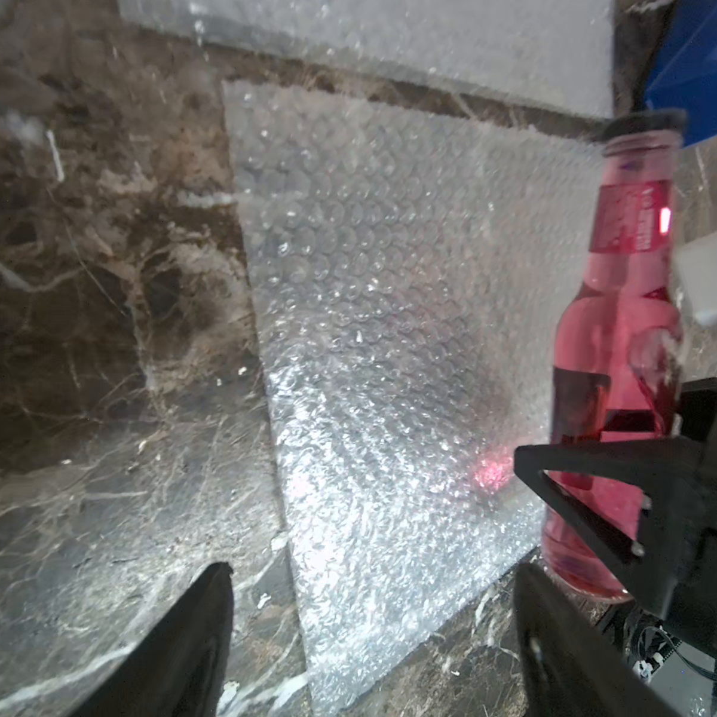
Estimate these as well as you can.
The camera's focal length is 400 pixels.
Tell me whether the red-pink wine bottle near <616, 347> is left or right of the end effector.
right
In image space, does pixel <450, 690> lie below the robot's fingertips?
yes
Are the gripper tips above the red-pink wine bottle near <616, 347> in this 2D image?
no
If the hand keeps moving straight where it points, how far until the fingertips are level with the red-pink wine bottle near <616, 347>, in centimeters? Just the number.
10.1
